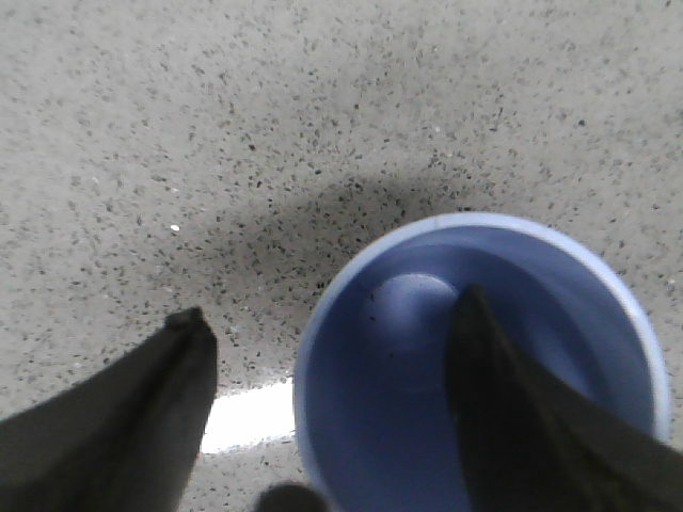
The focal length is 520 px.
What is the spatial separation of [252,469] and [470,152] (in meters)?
0.159

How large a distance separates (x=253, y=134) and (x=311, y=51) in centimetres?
4.4

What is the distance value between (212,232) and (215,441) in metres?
0.086

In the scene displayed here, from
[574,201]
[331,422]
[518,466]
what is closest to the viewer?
[518,466]

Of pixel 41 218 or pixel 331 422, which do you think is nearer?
pixel 331 422

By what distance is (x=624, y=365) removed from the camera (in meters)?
0.117

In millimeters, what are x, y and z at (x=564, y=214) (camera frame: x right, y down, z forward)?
(92, -7, 219)

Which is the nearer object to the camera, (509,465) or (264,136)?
(509,465)

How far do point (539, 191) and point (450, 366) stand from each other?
12.5 cm

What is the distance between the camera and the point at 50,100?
0.751 ft

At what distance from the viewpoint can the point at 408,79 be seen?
0.739 feet

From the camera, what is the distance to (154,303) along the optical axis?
0.220 metres

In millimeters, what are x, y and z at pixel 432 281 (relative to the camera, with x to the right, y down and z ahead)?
(37, 20, 214)

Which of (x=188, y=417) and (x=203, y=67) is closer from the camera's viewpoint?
(x=188, y=417)

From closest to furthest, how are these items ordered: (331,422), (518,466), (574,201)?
(518,466) < (331,422) < (574,201)

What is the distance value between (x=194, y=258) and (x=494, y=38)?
0.159 m

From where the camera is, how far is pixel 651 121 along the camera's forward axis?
221mm

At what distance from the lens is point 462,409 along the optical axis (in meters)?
0.111

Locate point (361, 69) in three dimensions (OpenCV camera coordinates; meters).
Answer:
(0.008, -0.070, 0.226)

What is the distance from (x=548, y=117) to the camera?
22.2cm

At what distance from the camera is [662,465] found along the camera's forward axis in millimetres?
67

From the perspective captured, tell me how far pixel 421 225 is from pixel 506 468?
0.050 metres

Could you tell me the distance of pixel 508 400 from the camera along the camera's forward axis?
0.090 meters
